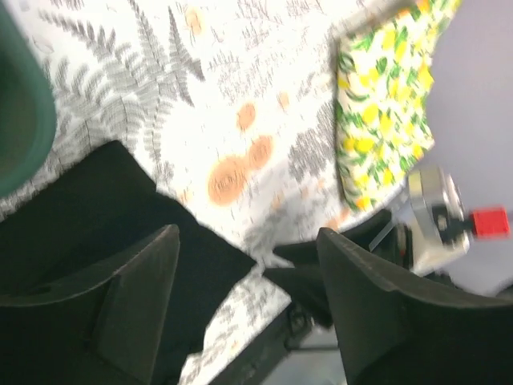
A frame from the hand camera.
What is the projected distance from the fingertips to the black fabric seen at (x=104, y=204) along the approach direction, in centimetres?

3.4 cm more.

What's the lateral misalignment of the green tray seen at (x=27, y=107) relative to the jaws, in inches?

2.4 in left, more or less.

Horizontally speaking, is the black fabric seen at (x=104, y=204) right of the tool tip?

nope

